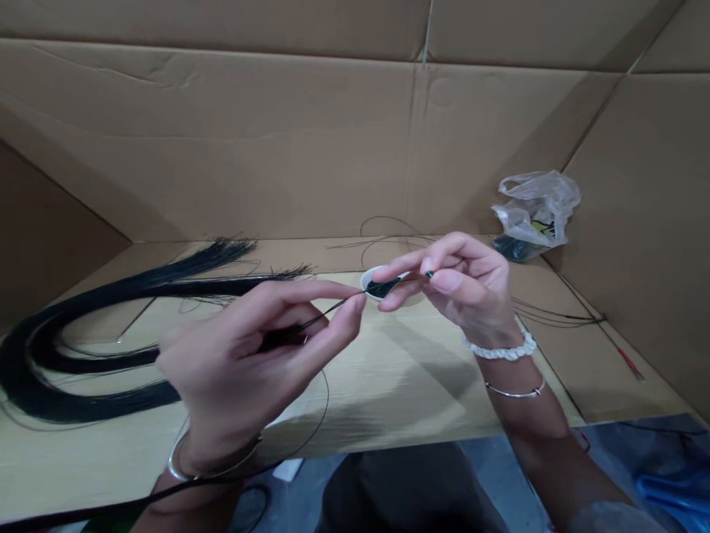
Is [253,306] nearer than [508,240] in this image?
Yes

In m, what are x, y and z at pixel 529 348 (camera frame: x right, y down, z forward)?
(0.149, 0.094, 0.174)

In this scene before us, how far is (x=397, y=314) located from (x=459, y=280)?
35.3 centimetres

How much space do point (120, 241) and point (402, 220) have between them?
757 millimetres

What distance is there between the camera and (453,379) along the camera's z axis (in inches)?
13.40

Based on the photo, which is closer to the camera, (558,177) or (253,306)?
(253,306)

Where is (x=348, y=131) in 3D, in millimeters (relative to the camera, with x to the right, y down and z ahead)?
(-7, -350, 463)

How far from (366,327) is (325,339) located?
336 mm

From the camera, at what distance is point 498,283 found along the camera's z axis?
14.4 centimetres

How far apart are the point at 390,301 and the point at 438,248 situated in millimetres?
49

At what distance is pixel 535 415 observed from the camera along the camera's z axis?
0.21 m

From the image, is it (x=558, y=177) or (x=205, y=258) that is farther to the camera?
(x=205, y=258)

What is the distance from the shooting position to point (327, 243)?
2.159 ft

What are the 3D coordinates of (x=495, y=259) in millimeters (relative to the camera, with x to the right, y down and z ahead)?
(96, -6, 143)

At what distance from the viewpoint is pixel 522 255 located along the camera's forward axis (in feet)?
1.66

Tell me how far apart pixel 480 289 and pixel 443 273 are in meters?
0.02

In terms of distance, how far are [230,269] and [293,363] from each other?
540mm

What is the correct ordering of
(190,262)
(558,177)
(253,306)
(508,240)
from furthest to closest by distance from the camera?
(190,262), (508,240), (558,177), (253,306)

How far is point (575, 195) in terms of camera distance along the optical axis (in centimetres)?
41.0

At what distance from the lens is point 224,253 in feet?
2.10

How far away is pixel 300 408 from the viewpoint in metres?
0.34

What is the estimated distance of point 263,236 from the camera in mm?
655

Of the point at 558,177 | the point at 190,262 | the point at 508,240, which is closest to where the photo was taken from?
the point at 558,177
